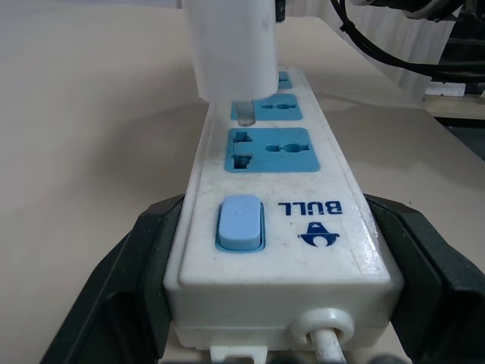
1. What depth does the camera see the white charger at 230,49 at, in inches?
2.9 in
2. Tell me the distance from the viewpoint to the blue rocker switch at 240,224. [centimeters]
7.7 cm
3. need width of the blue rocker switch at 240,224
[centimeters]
1.2 cm
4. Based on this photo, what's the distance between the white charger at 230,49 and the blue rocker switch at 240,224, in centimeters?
4.4 cm
